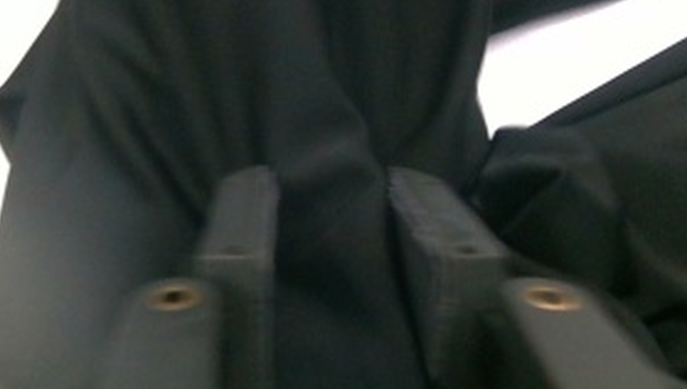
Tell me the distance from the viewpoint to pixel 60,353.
around 9.1 cm
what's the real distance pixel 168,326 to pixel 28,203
around 6.5 cm
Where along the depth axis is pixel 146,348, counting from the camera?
around 5.9 cm
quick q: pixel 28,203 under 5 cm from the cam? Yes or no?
no
